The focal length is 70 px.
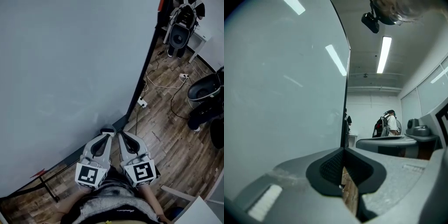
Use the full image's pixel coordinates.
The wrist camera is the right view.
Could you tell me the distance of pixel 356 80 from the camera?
9.486ft

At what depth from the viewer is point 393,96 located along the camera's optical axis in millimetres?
2405

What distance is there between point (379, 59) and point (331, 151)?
2616 mm

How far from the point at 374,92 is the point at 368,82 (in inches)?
23.07

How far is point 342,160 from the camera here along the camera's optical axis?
0.092m

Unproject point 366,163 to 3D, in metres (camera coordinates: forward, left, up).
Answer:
(0.054, -0.031, -0.055)

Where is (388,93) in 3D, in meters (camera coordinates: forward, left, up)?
(2.532, -2.468, 0.922)

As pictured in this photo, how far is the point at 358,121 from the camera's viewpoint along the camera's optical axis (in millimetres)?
2821

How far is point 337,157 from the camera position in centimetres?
8.3

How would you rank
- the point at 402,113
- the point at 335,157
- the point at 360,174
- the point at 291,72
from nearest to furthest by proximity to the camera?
the point at 360,174
the point at 335,157
the point at 291,72
the point at 402,113

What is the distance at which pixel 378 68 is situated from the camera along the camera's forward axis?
179.6cm

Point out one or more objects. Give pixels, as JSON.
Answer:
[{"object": "whiteboard", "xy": [266, 110]}]

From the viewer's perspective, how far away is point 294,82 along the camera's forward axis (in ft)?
0.404

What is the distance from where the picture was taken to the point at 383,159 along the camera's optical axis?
0.053 meters

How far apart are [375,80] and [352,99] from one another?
1403 millimetres

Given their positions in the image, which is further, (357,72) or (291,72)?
(357,72)

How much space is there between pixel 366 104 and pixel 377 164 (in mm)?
3139

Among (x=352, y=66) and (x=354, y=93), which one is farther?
(x=354, y=93)
